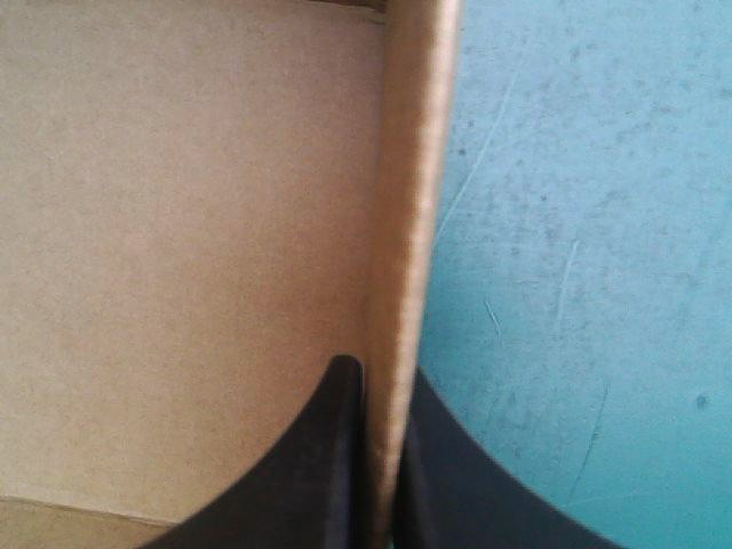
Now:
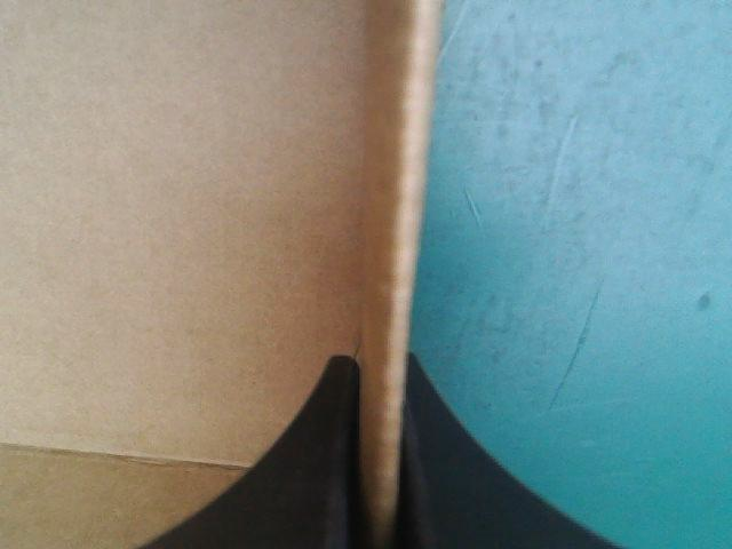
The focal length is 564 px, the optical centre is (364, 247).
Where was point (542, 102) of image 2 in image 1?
[548, 229]
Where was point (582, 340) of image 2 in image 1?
[594, 437]
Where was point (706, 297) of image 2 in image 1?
[702, 398]
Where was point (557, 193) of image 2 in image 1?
[565, 305]
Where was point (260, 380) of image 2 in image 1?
hidden
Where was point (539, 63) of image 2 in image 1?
[544, 198]
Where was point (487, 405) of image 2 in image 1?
hidden
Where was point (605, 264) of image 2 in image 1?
[611, 368]
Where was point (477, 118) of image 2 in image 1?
[494, 241]
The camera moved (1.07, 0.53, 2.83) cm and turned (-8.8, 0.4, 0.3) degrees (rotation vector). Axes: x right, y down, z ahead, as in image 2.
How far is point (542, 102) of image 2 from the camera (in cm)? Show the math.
In image 1: (548, 229)
Lens distortion: small
Corrected for the turn = (548, 229) rotated by (8.8, -0.4, -0.3) degrees = (546, 140)
Parallax in y = 140 - 102 = 38 px
Pixels from centre = 140 - 247 = -107 px
Depth = (focal length * move down - pixels from centre * move ahead) / parallax = (564 * 0.53 - (-107) * 2.83) / 38 = (298.92 - (-302.81)) / 38 = 601.73 / 38 = 15.8 cm
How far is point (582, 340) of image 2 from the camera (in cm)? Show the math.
In image 1: (594, 437)
Lens distortion: small
Corrected for the turn = (594, 437) rotated by (8.8, -0.4, -0.3) degrees = (582, 343)
Parallax in y = 343 - 340 = 3 px, too small to triangulate
Estimated depth ≈ 17.7 cm
